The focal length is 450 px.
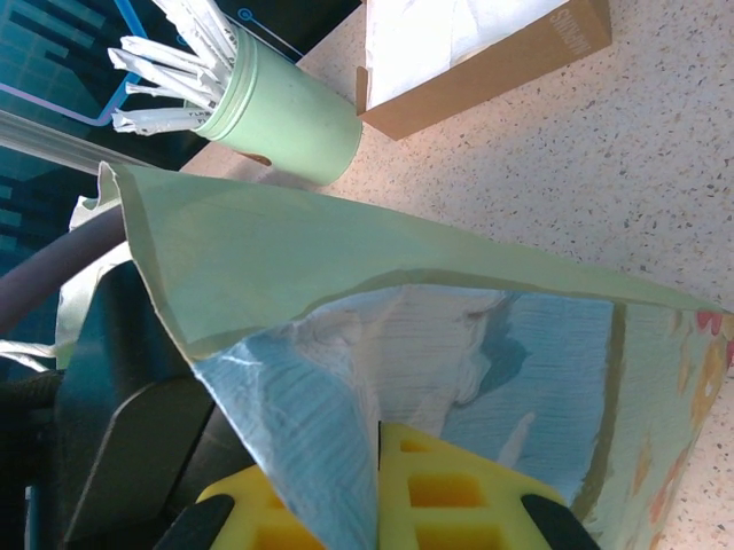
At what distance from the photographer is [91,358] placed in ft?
0.304

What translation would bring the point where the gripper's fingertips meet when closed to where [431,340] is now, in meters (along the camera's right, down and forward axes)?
(0.014, -0.019, 0.020)

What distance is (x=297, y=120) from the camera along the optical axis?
1.458 ft

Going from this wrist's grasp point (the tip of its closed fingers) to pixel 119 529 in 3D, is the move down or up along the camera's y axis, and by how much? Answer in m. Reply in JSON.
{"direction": "down", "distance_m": 0.021}

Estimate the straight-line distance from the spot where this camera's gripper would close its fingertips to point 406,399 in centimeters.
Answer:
1.8

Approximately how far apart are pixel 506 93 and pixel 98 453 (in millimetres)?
387

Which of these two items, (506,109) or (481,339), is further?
(506,109)

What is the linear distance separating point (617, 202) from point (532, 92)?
0.398ft

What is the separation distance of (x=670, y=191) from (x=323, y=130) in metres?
0.318

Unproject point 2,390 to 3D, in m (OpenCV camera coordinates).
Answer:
(-0.118, 0.036, 0.143)

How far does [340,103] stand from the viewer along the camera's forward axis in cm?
48.4

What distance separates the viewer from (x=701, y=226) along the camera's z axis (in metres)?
0.263

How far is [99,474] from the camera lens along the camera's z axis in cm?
8.4

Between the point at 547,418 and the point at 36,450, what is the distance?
0.530 ft

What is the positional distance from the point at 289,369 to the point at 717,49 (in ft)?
1.132

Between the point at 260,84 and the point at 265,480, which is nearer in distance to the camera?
the point at 265,480

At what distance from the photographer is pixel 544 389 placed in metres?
0.142

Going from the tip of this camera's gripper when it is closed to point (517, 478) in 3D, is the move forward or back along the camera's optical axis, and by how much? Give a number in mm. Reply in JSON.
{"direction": "back", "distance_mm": 26}

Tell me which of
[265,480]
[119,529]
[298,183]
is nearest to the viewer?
[265,480]

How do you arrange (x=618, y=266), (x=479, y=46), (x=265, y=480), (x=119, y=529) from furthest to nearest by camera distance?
(x=479, y=46), (x=618, y=266), (x=119, y=529), (x=265, y=480)

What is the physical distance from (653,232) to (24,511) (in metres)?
0.330

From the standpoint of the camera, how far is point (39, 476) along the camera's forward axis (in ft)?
0.443

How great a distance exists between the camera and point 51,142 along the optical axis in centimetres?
76.3

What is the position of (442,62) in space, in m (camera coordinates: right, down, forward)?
(0.061, -0.181, 0.371)

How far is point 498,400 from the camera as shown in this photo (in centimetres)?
13.1

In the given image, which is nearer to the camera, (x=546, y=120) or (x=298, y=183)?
(x=546, y=120)

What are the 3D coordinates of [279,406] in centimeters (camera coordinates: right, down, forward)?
(-1.2, 1.7, 6.1)
